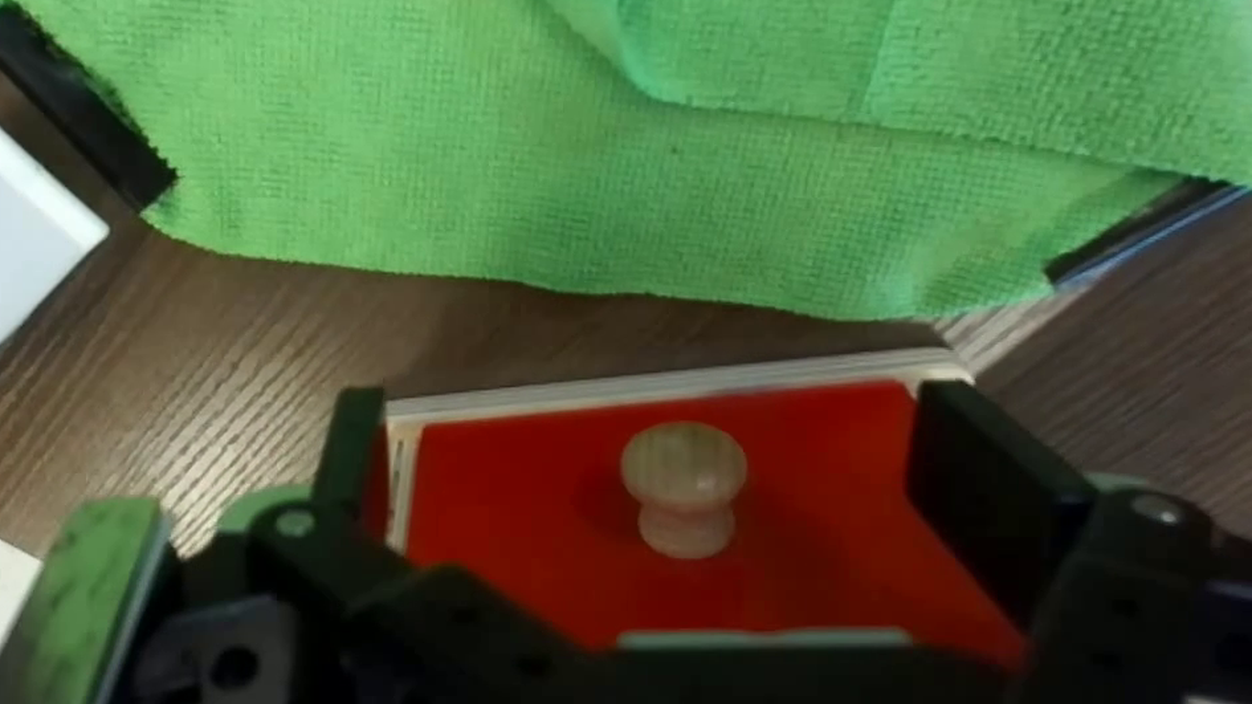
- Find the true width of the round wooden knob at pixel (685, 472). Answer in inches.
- Approximately 0.8 inches.
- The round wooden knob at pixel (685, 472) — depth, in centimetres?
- About 18.4 centimetres from the camera.
